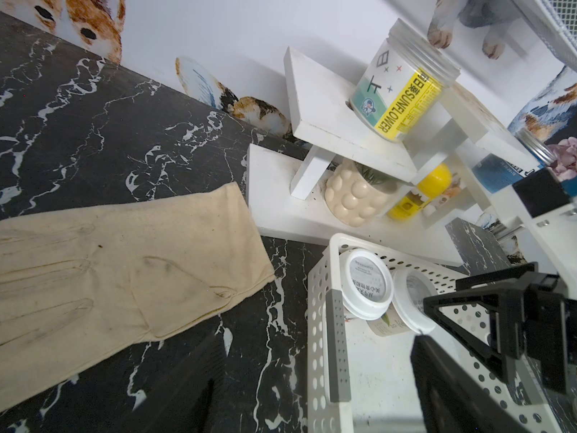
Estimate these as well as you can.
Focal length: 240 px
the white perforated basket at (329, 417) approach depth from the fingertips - 1.5 inches.
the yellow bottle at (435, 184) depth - 16.2 inches.
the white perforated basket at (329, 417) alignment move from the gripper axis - Right by 0.2 inches and down by 5.2 inches.
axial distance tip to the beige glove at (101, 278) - 3.5 inches.
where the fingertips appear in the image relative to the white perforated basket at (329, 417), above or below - Above.
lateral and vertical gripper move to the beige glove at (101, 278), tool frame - Left by 7.0 inches and down by 1.8 inches.
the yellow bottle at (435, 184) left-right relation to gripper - Right.
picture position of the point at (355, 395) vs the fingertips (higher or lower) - Lower.
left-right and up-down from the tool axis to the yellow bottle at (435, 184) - Right by 7.6 inches and down by 2.3 inches.
